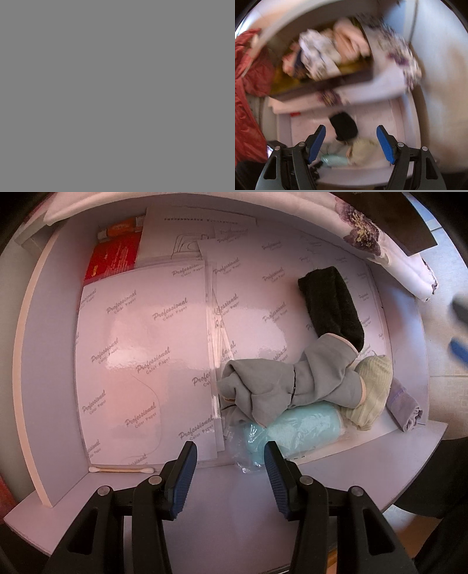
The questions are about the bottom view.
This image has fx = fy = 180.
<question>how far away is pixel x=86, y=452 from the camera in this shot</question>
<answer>Around 7.5 inches.</answer>
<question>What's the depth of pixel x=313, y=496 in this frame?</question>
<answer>Around 2.4 inches.</answer>
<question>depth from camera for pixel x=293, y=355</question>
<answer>Around 9.6 inches.</answer>
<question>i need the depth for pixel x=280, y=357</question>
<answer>Around 9.5 inches.</answer>
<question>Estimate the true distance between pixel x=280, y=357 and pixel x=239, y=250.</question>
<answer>Around 7.0 inches.</answer>
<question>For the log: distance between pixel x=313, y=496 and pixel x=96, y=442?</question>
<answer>Around 10.1 inches.</answer>
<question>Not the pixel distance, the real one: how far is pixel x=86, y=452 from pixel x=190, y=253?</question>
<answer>Around 12.9 inches.</answer>
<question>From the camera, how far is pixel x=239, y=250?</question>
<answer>Around 8.3 inches.</answer>
